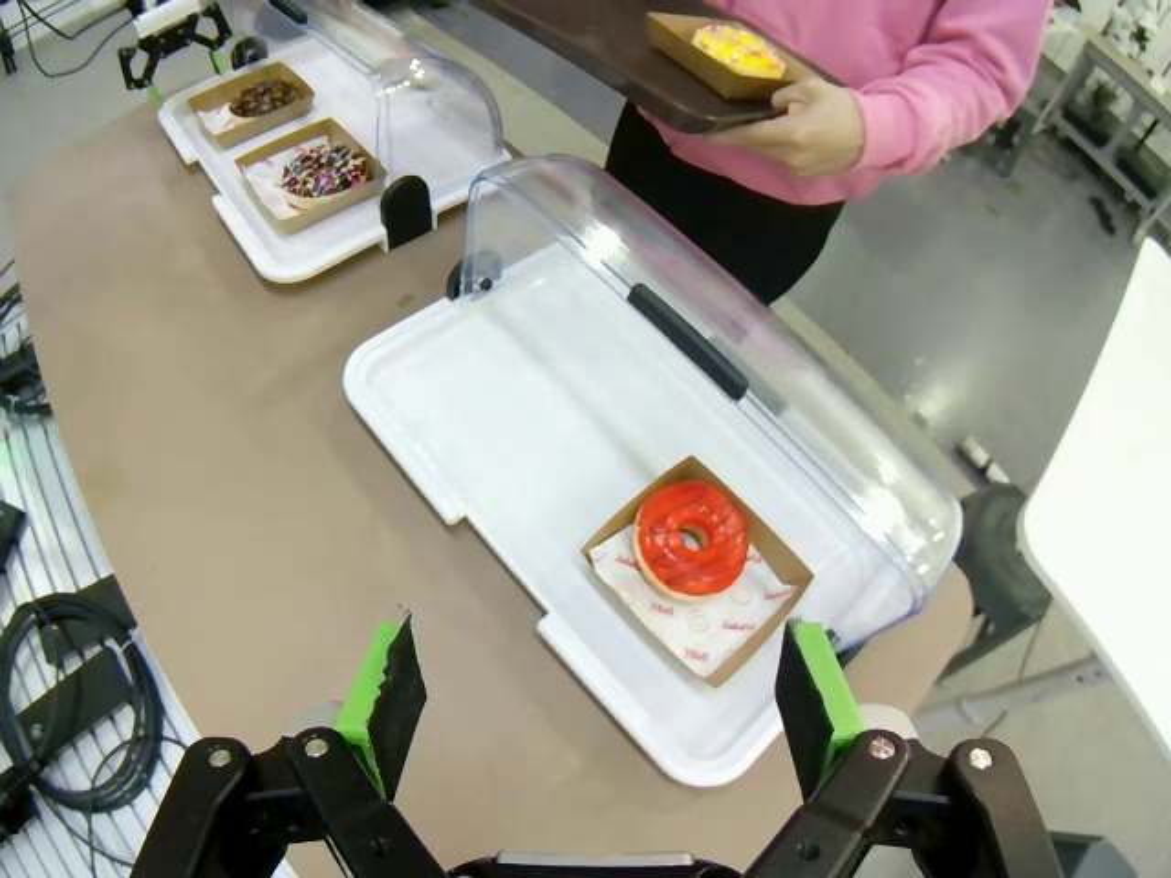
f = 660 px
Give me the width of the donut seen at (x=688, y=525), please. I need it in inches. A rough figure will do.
4 in

